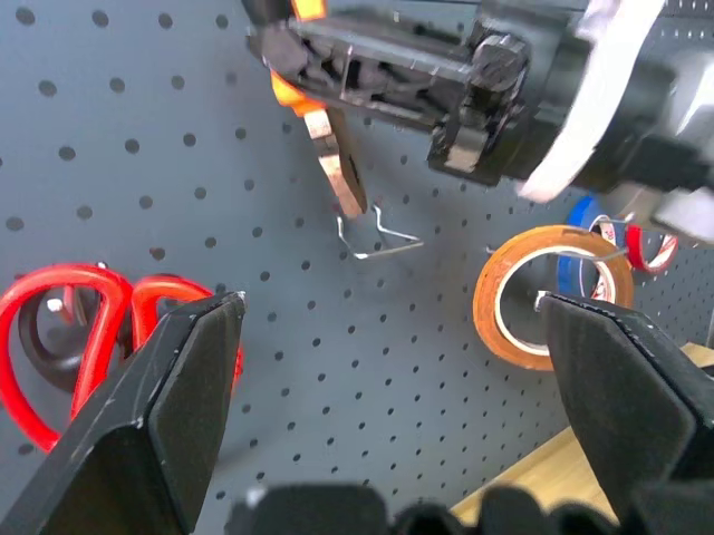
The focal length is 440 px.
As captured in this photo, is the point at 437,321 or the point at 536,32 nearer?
the point at 536,32

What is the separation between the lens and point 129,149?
0.188 metres

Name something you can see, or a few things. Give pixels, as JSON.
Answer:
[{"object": "bare wire hook", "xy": [379, 236]}]

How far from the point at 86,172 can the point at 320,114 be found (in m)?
0.102

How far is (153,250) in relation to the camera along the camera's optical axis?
0.202 metres

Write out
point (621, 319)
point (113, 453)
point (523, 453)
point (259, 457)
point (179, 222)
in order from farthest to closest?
point (523, 453) → point (259, 457) → point (179, 222) → point (621, 319) → point (113, 453)

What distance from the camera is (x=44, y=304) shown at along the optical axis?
183mm

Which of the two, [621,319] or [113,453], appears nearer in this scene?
[113,453]

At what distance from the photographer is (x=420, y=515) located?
0.174 feet

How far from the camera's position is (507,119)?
126 mm

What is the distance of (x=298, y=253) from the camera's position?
239 millimetres

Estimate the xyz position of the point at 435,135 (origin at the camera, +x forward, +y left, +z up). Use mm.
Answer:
(137, -24, 42)

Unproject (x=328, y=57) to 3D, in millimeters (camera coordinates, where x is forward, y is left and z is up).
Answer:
(123, 8, 60)

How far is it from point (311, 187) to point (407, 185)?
6.3 cm

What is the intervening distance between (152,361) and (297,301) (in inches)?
6.88

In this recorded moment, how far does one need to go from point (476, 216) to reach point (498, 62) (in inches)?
7.46

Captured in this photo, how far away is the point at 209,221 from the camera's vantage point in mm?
211

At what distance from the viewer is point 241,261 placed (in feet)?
0.734
